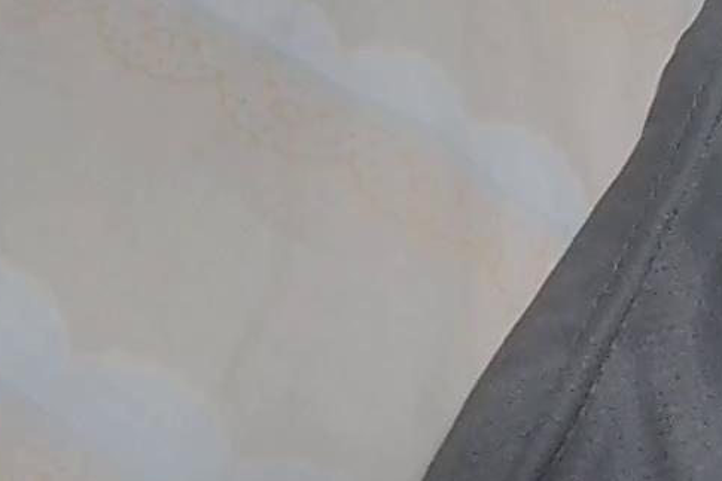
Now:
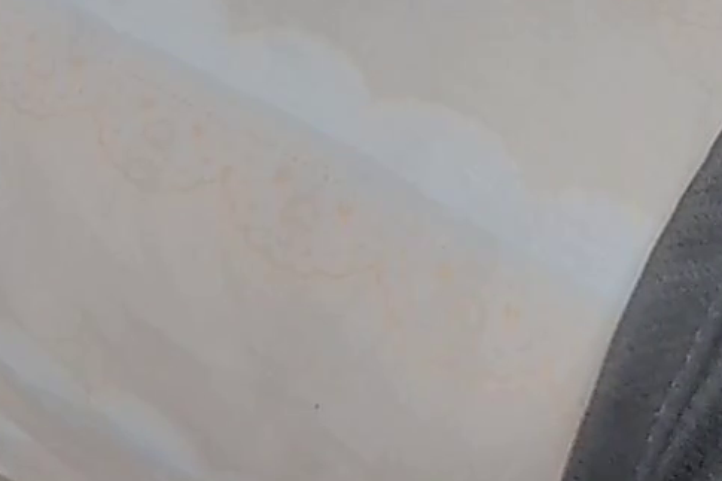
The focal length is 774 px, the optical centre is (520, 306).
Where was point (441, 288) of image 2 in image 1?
out of view
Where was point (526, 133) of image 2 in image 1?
[88, 287]
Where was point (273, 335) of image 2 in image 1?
out of view
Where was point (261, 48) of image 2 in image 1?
out of view
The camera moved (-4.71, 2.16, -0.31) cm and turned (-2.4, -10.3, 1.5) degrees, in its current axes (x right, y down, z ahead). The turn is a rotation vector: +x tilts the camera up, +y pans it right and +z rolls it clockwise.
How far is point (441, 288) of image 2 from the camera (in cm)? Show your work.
In image 1: out of view, so can't triangulate
Estimated depth ≈ 11.5 cm
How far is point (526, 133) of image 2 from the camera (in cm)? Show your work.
In image 1: (88, 287)
Lens distortion: too large to triangulate
Estimated depth ≈ 12.3 cm
